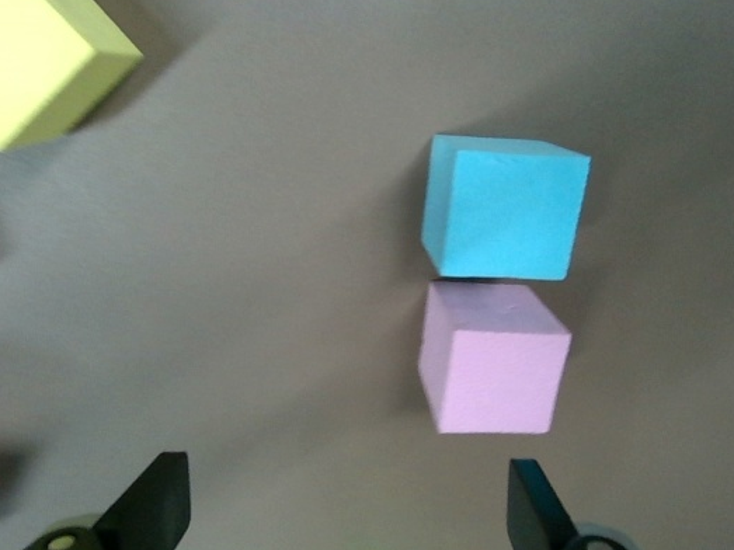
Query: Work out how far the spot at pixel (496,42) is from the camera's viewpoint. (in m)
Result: 0.271 meters
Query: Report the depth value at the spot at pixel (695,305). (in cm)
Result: 33.3 centimeters
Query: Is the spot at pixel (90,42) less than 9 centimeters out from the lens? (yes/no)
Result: no
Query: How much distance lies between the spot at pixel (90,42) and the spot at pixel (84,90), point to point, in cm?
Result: 3.1 centimeters
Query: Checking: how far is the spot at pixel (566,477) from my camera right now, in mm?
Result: 378 millimeters
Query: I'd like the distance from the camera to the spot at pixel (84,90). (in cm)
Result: 23.6 centimeters
